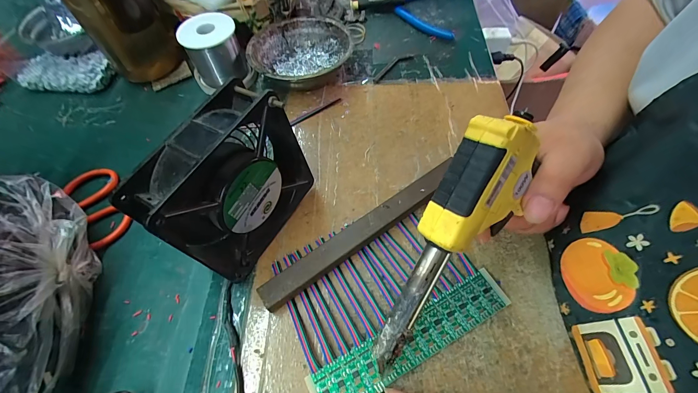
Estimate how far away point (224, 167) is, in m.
0.23
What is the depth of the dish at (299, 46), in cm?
39.7
